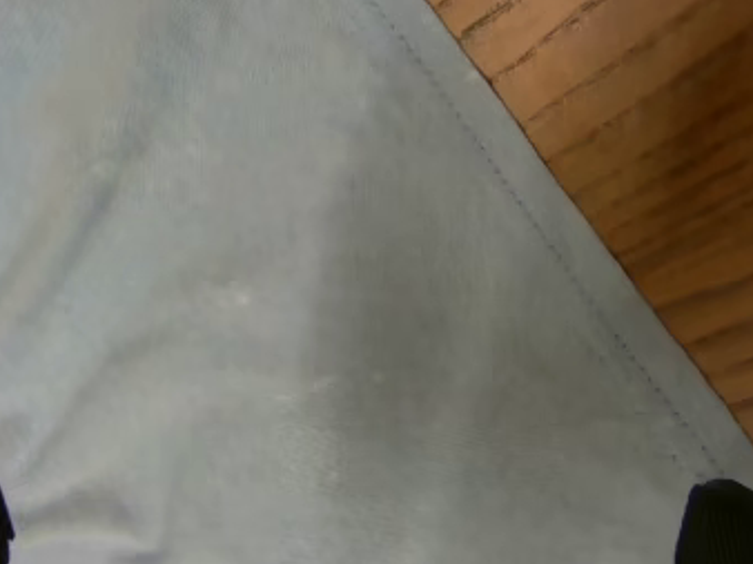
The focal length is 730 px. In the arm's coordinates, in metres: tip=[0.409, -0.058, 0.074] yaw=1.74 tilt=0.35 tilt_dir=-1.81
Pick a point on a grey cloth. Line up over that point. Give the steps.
Grey cloth: at (154, 257)
Where the gripper would land: (456, 305)
Offset right in the picture ≈ -0.082 m
Offset up in the picture ≈ 0.003 m
Picture right, in the arm's axes = (cos(yaw), sin(yaw)) = (cos(1.74), sin(1.74)) = (-0.168, 0.986)
Picture up, in the arm's axes = (-sin(yaw), cos(yaw)) = (-0.986, -0.168)
Move = offset right × picture right + offset up × picture up = -0.082 × (-0.168, 0.986) + 0.003 × (-0.986, -0.168) = (0.011, -0.081) m
Target = tip + move = (0.409, -0.058) + (0.011, -0.081) = (0.420, -0.139) m
Distance to move = √(0.011² + (-0.081)²) = 0.082 m
Lined up to begin with (within 0.02 m)? 0.082 ≥ 0.02, so no
